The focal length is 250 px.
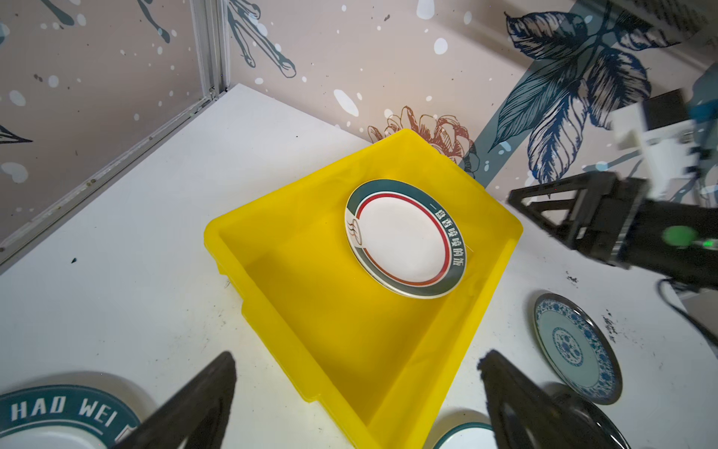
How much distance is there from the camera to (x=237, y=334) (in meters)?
0.27

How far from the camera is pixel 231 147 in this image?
420mm

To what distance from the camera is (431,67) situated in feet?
1.50

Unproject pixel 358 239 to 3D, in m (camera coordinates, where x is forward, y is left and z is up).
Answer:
(0.354, -0.001, -0.026)

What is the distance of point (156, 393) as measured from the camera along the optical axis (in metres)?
0.23

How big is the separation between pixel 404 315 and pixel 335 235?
0.14 metres

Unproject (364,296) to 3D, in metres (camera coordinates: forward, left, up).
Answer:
(0.344, -0.009, -0.098)

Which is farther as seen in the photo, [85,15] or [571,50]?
[571,50]

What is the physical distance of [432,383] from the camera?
0.22 metres

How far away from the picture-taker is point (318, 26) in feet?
1.47

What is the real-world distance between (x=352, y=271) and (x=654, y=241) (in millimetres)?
296

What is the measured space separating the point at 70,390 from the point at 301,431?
0.626 ft

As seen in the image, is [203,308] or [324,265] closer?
[203,308]

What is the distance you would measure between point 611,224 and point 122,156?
62.9 cm

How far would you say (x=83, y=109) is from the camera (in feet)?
1.07

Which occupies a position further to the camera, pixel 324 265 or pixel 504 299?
pixel 504 299

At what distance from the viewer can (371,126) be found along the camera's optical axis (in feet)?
1.81

